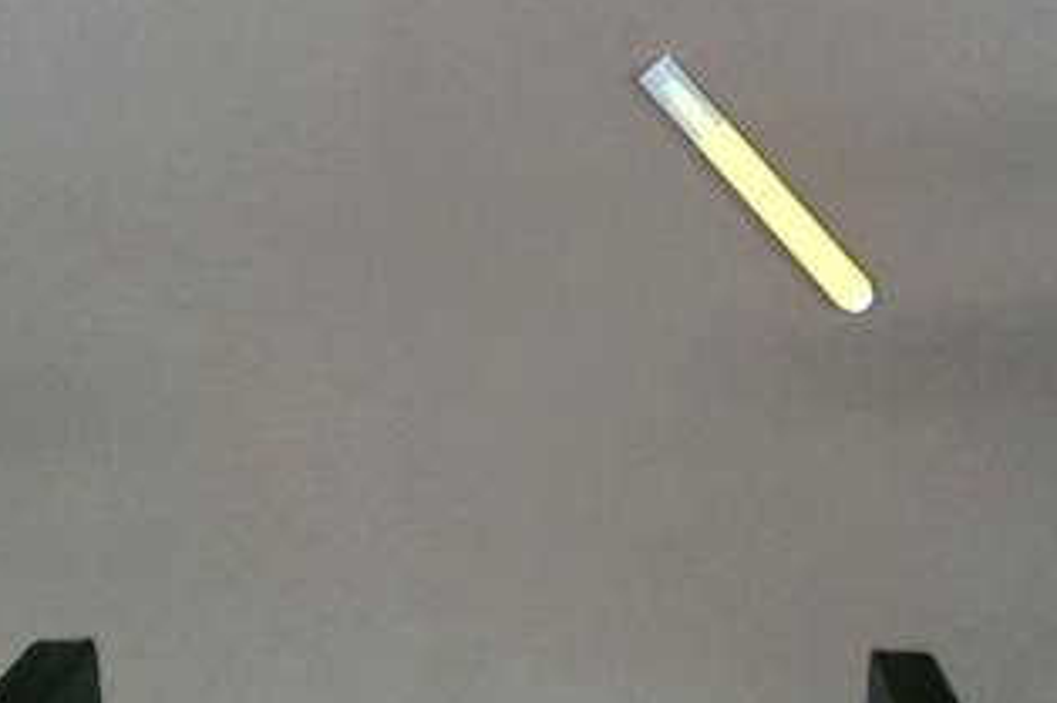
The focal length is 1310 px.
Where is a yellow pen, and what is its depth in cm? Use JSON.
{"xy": [685, 102], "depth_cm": 51.5}
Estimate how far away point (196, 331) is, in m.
0.551
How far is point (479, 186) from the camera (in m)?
0.532
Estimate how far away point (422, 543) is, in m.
0.573
